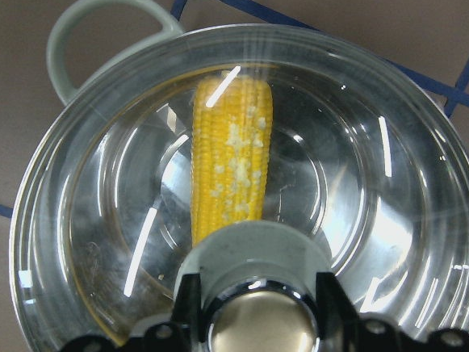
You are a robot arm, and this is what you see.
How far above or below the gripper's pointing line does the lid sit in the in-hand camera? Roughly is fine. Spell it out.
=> up: four centimetres
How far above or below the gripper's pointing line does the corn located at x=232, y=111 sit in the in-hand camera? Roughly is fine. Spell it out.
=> up: eight centimetres
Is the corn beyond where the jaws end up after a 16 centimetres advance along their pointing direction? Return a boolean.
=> false
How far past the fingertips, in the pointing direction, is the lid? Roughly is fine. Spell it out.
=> eleven centimetres
